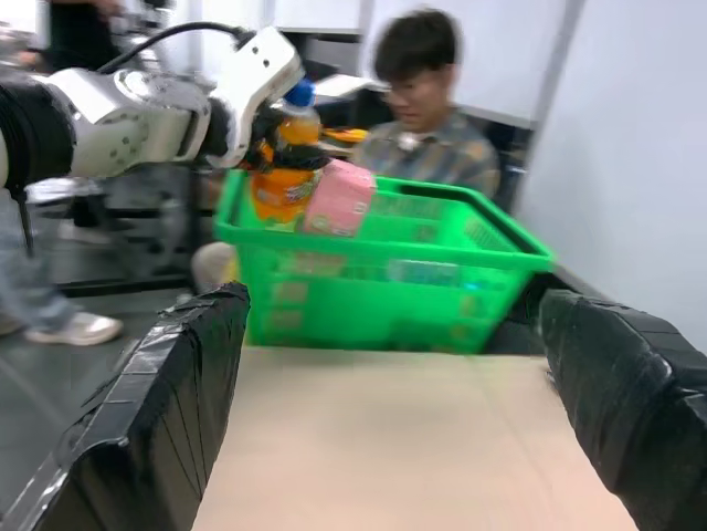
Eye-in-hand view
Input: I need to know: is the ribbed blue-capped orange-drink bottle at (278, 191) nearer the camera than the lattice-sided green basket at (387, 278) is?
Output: Yes.
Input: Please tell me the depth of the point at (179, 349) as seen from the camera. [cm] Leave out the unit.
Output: 6.6
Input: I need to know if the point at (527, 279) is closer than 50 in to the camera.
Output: Yes.
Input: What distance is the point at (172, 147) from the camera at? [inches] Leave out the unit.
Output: 13.4
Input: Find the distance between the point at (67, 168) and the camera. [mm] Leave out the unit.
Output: 282
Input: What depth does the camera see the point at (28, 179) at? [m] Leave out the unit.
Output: 0.266
